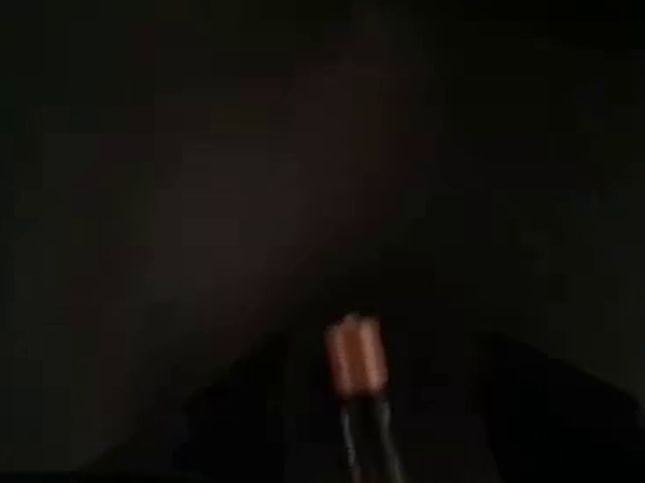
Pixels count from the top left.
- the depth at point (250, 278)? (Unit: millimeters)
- Point (250, 278) sits about 157 millimeters away.
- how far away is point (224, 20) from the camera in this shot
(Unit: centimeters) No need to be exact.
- 16 centimeters, roughly.
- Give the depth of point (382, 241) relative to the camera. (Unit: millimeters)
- About 158 millimeters from the camera.
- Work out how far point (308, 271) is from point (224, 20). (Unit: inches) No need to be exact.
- Looks like 3 inches.
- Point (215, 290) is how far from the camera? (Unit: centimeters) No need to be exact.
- I'd say 16 centimeters.
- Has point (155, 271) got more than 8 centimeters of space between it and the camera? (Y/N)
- Y.
